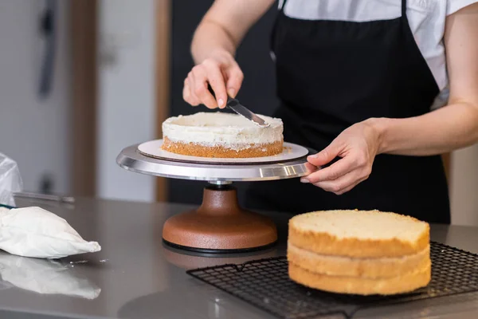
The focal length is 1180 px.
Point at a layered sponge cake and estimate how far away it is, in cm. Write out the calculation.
Pixel: (359, 252)
Edge pixels: (287, 247), (429, 257)
Apparent span = sqrt((429 - 287)^2 + (257 - 247)^2) = 142 px
Actual span ≈ 18.9 cm
Depth = focal length * actual span / apparent span = 1180 * 18.9 / 142 = 157.1 cm
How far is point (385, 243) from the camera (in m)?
1.551
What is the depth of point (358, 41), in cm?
209.9
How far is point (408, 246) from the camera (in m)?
1.564
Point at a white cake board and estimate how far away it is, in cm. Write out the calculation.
Pixel: (170, 155)
Edge pixels: (138, 149), (305, 155)
Apparent span = sqrt((305 - 138)^2 + (155 - 149)^2) = 167 px
Actual span ≈ 26.2 cm
Depth = focal length * actual span / apparent span = 1180 * 26.2 / 167 = 185.1 cm
